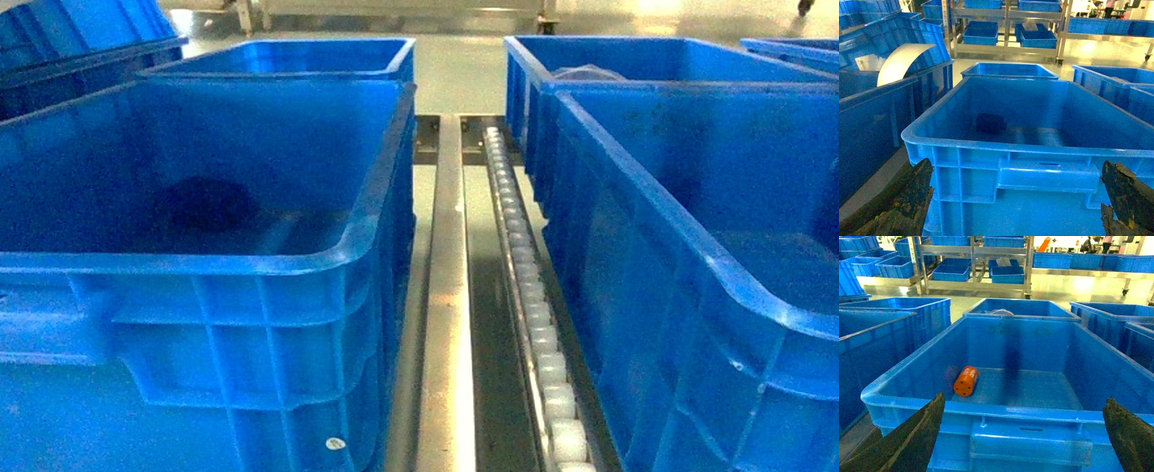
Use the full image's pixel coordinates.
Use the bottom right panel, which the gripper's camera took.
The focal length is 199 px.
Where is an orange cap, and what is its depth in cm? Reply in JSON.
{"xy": [965, 381], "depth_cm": 44.6}
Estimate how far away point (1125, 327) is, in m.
0.568
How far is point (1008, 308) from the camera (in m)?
0.989
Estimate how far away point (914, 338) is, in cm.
60.0
